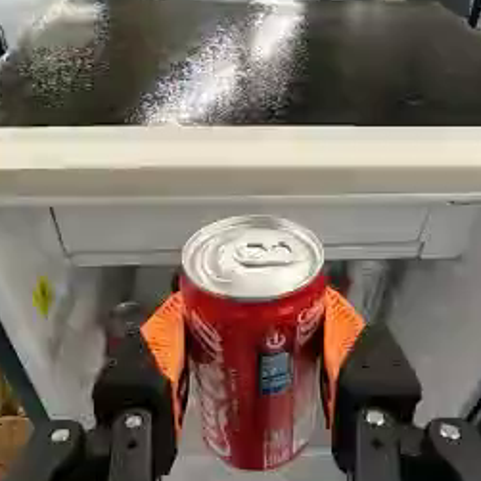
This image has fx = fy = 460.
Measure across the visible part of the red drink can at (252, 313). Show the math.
Physical size ≈ 11.4 cm
Endpoints: (252, 215), (252, 468)
Apparent size = 468 - 215 = 253 px
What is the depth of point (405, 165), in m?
0.28
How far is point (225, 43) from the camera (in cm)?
43.0
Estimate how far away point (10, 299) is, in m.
0.33
